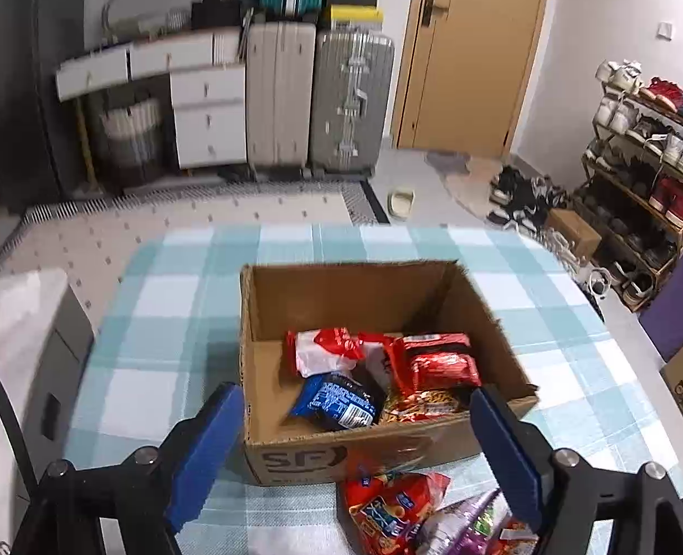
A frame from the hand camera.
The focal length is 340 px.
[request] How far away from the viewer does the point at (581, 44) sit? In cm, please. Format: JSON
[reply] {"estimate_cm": 157}
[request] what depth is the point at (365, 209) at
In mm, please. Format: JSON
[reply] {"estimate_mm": 1569}
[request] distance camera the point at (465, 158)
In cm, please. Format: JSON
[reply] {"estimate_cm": 243}
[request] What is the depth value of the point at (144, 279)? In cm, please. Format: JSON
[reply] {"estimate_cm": 40}
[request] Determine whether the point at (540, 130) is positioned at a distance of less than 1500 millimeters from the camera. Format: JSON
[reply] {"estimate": false}
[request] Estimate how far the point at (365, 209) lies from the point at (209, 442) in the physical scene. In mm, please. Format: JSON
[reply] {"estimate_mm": 1538}
